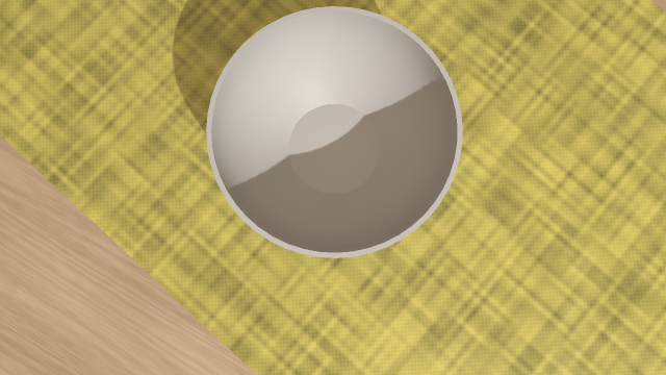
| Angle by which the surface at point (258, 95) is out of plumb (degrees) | 38 |
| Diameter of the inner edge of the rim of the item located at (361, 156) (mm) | 117 |
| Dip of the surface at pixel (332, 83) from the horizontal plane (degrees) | 39 |
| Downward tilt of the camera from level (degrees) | 83 |
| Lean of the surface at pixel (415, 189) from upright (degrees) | 35 |
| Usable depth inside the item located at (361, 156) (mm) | 50 |
